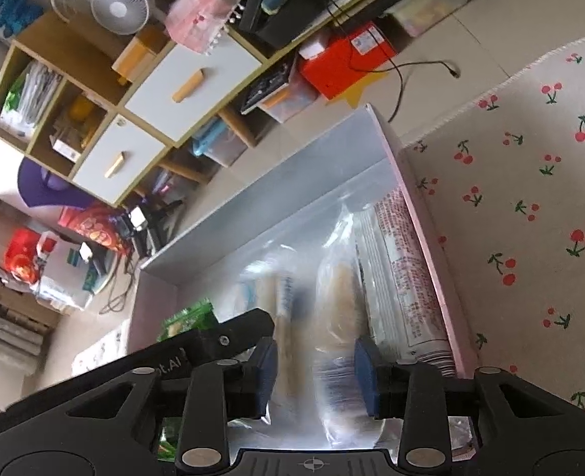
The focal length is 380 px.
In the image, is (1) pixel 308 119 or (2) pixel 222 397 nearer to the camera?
(2) pixel 222 397

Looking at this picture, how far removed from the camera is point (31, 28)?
76.1cm

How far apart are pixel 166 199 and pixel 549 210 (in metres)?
1.256

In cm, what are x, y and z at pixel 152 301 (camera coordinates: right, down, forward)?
(-12.4, 5.5, 31.8)

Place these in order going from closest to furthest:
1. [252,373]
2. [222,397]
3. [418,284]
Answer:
[222,397] → [252,373] → [418,284]

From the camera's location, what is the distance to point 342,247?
203mm

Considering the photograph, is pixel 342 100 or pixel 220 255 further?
pixel 342 100

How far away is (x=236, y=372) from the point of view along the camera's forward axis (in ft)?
0.308

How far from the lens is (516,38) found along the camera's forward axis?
23.67 inches

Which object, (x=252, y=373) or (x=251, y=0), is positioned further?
(x=251, y=0)

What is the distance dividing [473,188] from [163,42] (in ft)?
3.065

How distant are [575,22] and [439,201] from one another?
698 millimetres

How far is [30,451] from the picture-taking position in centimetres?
4.8

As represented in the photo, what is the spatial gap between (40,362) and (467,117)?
267.3cm

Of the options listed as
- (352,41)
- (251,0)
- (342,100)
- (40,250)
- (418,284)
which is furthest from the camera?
(40,250)

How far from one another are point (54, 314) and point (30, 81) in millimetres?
1763

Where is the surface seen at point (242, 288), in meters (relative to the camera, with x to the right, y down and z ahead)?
(-0.033, 0.033, 0.252)

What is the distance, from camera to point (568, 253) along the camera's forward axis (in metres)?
0.138

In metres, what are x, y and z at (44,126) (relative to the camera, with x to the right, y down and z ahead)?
(-0.794, -0.362, 0.997)

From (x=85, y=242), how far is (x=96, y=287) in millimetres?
222

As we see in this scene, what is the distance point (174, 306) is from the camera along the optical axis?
332 millimetres

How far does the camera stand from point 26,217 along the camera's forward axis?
64.54 inches

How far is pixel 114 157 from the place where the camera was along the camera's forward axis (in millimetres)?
1075
